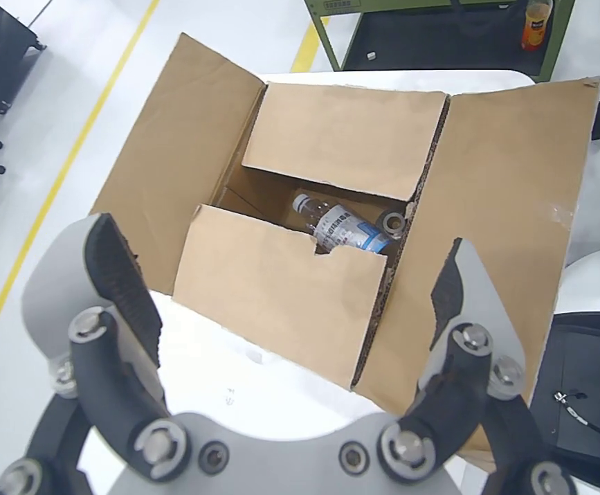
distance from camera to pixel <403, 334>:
28 cm
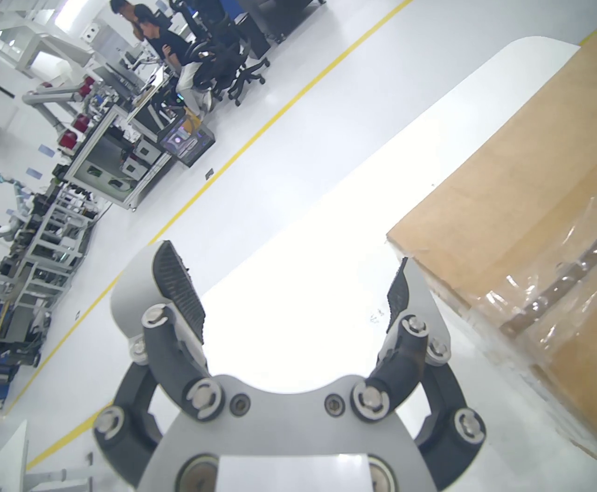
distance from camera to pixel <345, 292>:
39 cm
